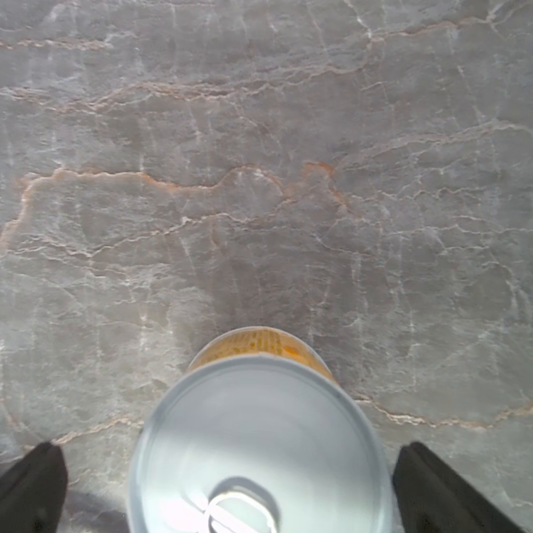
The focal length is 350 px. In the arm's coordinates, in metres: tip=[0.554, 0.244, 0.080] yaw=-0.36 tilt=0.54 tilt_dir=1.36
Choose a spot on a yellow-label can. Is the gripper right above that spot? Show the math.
Yellow-label can: at (259, 471)
Spot straight below the gripper: (230, 457)
Offset right in the picture ≈ 0.009 m
Offset up in the picture ≈ -0.003 m
Picture right, in the arm's axes = (cos(yaw), sin(yaw)) = (cos(-0.36), sin(-0.36)) = (0.936, -0.352)
Picture up, in the arm's axes = (-sin(yaw), cos(yaw)) = (0.352, 0.936)
Move = offset right × picture right + offset up × picture up = 0.009 × (0.936, -0.352) + (-0.003) × (0.352, 0.936) = (0.007, -0.006) m
Goal = tip + move = (0.554, 0.244) + (0.007, -0.006) = (0.561, 0.238) m
Length of the move = √(0.007² + (-0.006)²) = 0.009 m
Lined up (within 0.02 m)? 0.009 < 0.02, so yes
